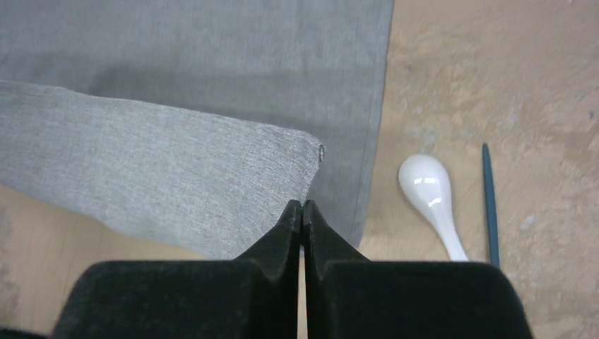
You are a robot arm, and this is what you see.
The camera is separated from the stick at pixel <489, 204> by 0.28 meters.
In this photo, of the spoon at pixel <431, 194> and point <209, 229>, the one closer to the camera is point <209, 229>.
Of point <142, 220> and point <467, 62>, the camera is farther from point <467, 62>.
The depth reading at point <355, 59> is 0.30 meters.
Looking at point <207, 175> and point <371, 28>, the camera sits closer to point <207, 175>.
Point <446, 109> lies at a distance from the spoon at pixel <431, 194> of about 0.08 meters.
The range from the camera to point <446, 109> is 0.29 meters.
